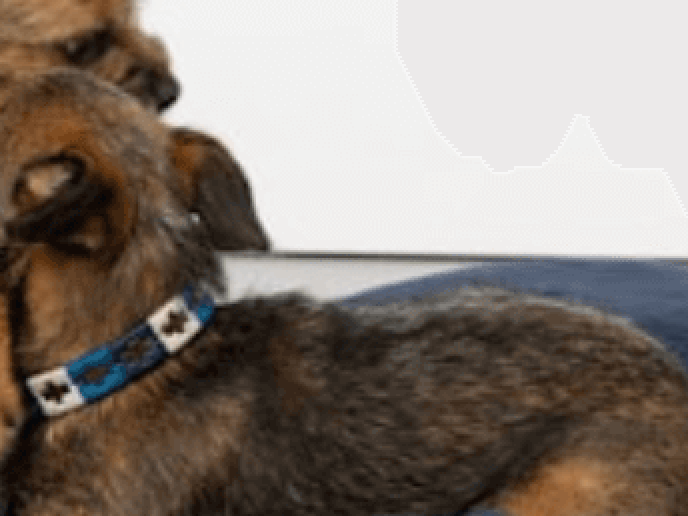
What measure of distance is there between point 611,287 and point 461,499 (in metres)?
1.77

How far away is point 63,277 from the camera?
448 centimetres

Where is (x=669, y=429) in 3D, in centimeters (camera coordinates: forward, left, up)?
(460, -41, -21)

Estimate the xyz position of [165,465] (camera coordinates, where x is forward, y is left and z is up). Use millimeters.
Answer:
(4451, 219, -254)

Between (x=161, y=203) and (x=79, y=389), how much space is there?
0.82 feet

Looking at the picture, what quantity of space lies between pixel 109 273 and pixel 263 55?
14.6ft

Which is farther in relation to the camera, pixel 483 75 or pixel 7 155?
pixel 483 75

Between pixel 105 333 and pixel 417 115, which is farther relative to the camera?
pixel 417 115

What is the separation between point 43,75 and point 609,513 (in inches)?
35.0

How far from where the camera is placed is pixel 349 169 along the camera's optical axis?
8.94 m

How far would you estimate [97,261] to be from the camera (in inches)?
176

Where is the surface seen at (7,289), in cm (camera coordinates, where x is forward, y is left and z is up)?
(456, 42, -4)

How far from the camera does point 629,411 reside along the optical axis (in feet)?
15.0

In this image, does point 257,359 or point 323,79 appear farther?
point 323,79

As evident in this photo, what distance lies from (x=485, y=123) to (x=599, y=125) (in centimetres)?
28

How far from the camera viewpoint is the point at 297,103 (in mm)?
8909

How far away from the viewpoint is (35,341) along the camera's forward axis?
14.7ft

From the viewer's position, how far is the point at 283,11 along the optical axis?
888 cm

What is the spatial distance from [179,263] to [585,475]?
569 mm

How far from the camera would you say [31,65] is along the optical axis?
485 centimetres

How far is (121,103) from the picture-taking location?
14.8 ft
